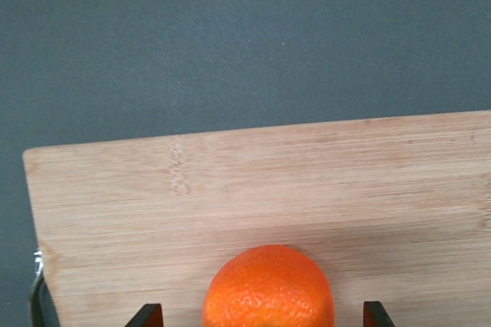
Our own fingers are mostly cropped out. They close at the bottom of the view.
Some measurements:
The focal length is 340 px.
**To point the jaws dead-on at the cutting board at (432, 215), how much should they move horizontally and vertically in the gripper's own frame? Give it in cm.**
It's 9.5 cm right and 4.7 cm up.

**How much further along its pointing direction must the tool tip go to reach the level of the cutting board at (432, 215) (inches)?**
1.6 in or so.

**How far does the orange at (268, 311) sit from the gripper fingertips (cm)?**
Close to 1.4 cm.

